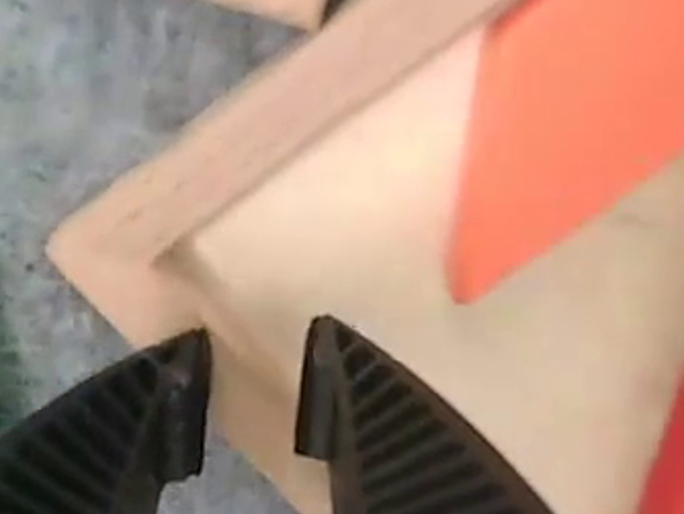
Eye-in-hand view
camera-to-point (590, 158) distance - 117 mm
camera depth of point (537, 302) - 133 mm
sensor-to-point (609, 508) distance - 151 mm
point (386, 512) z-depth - 94 mm
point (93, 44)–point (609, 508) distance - 104 mm
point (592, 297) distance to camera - 134 mm
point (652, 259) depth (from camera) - 132 mm
